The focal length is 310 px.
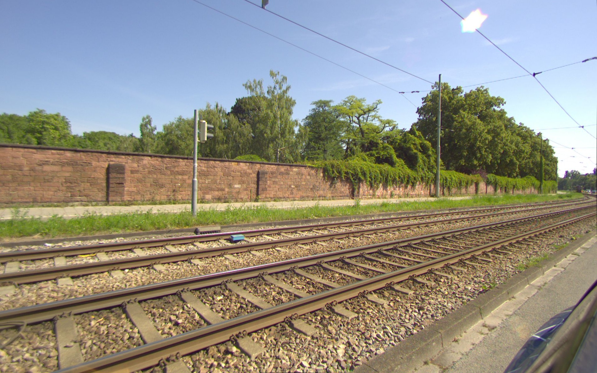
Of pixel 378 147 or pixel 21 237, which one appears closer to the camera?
pixel 21 237

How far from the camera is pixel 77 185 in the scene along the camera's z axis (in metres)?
11.4

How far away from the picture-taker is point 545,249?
7.45 meters

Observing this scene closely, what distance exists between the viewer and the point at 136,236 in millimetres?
7310

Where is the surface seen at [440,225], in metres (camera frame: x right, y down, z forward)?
(5.50, 1.53, 11.60)

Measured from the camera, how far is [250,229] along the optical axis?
913 centimetres

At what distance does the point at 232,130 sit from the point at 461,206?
34714 mm

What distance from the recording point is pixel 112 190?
12070 mm

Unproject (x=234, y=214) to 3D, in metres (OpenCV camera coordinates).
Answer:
(-1.89, 0.94, 9.76)

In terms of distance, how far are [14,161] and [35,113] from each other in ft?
207

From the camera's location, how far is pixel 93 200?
11768mm

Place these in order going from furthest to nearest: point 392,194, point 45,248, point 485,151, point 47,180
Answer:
point 485,151, point 392,194, point 47,180, point 45,248

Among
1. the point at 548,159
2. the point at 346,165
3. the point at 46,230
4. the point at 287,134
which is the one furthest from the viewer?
the point at 548,159

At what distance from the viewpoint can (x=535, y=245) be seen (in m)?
8.15

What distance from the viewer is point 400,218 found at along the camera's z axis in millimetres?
13115

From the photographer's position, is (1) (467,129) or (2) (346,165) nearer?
(2) (346,165)

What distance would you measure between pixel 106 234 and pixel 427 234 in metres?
8.69

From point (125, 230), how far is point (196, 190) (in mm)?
7058

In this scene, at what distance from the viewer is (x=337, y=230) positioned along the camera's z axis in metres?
9.89

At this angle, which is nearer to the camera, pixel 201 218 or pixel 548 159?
pixel 201 218

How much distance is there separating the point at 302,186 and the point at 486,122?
44286 mm

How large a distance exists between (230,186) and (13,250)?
32.4ft

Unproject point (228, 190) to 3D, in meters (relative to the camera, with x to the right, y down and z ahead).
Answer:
(-3.31, 0.34, 15.39)
